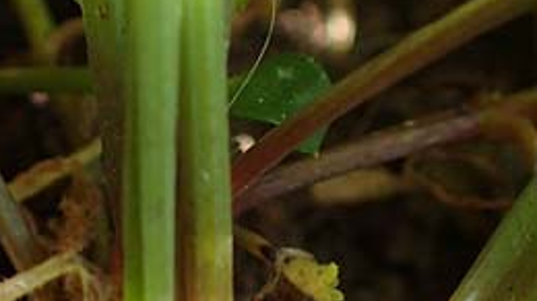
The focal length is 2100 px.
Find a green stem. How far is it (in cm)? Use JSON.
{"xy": [27, 81], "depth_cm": 35.1}
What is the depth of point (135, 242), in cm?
27.8
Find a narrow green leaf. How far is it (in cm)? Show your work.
Position in the image: (279, 91)
Opposite edges: (232, 93), (327, 89)
Size in pixels = √((327 − 232)² + (93 − 89)²) = 95 px
Actual size ≈ 1.4 cm
Depth = focal length × actual size / size in pixels = 2100 × 1.4 / 95 = 30.9 cm
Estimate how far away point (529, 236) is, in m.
0.299
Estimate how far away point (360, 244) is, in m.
0.396
